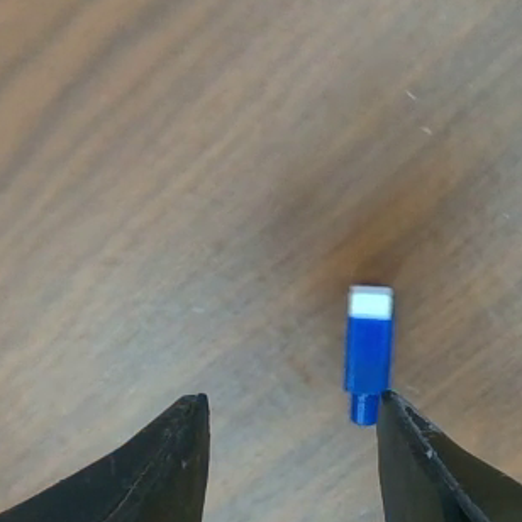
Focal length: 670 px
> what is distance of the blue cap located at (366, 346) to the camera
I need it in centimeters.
Approx. 18.8cm
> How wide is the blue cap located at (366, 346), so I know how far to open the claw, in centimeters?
Approx. 1.3cm
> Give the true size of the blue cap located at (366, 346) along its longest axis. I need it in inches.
Approx. 1.6in
